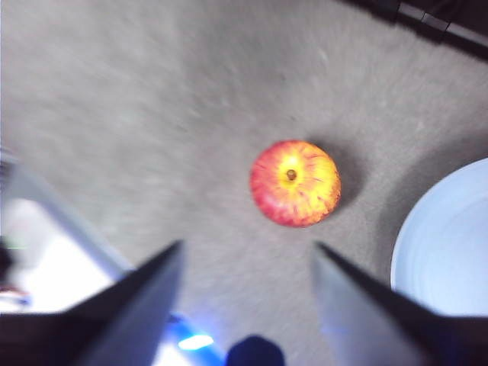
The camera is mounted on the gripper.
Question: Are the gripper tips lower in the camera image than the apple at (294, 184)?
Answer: Yes.

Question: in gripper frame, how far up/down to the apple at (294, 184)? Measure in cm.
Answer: Go 2.4 centimetres down.

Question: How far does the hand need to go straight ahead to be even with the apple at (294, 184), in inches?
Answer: Something like 5.0 inches.

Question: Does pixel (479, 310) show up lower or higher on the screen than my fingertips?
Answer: Pixel (479, 310) is lower in the shot.

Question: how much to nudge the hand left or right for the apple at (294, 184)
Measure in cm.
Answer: Approximately 3.4 centimetres to the right.

